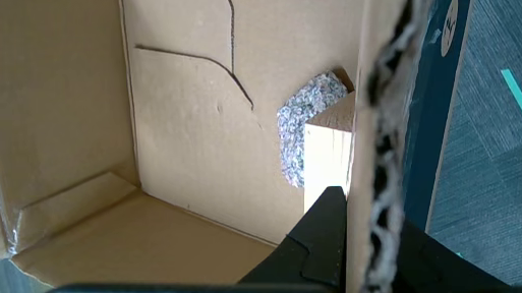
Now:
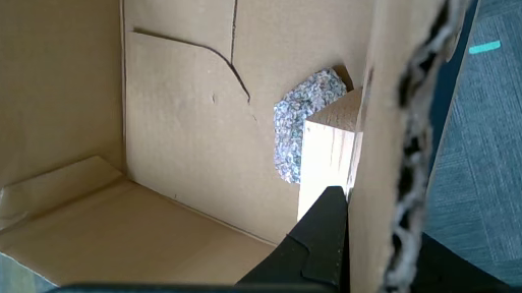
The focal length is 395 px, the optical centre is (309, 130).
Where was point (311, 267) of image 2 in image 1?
on the gripper
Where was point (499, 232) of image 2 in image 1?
[489, 129]
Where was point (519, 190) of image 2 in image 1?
[499, 84]
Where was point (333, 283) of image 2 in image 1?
on the gripper
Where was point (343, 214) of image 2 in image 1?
on the gripper
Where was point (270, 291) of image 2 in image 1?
on the gripper
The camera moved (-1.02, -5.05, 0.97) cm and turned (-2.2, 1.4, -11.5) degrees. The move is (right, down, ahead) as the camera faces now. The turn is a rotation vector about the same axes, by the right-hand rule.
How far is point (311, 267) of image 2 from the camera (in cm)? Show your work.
Match in image 1: it moves with the camera, so can't triangulate
Depth by eye ~ 6.1 cm
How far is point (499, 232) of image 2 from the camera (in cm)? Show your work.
Match in image 1: (489, 129)
Lens distortion: small
Corrected for the turn = (489, 129) rotated by (2.2, -1.4, 11.5) degrees = (476, 149)
Disparity in y = 149 - 232 = -83 px
Pixels from centre = 149 - 130 = 19 px
Depth = (focal length * move down - pixels from centre * move ahead) / disparity = (395 * (-5.05) - 19 * 0.97) / (-83) = (-1994.75 - 18.43) / (-83) = -2013.18 / (-83) = 24.3 cm
